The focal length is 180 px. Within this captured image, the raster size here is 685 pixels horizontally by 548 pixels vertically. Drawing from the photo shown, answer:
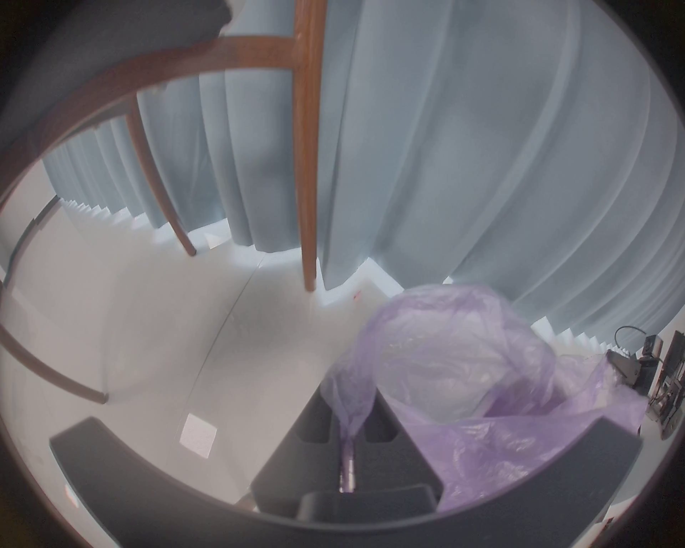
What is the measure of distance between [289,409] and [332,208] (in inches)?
12.68

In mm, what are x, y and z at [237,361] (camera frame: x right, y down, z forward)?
(-192, 160, 292)

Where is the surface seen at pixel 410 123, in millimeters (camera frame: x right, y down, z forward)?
(93, -207, 203)

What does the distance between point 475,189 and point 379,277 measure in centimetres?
28.2

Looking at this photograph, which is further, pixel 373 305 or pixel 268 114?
pixel 373 305

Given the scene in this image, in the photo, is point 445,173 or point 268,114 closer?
point 268,114

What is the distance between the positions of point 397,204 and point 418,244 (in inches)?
3.29

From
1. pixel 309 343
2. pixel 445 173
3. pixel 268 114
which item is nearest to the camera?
pixel 268 114

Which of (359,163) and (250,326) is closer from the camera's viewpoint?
(359,163)

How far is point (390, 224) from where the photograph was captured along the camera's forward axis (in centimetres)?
35.8

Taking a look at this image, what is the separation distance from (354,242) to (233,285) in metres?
0.285

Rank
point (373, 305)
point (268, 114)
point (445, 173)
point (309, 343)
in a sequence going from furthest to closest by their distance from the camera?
point (373, 305), point (309, 343), point (445, 173), point (268, 114)

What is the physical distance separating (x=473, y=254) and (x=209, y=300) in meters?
0.600

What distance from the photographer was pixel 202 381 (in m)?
0.256

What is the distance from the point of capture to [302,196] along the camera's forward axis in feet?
0.730

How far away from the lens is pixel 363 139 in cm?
17.3

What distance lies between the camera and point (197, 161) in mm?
332

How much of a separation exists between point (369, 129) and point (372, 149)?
2.8 centimetres

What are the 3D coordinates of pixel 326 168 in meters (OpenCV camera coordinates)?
(-0.019, -0.131, 0.211)

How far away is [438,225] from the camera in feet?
0.907

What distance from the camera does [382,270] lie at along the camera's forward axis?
45.1 cm

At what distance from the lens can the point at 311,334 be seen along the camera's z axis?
1.135 ft

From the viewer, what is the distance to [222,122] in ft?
0.637
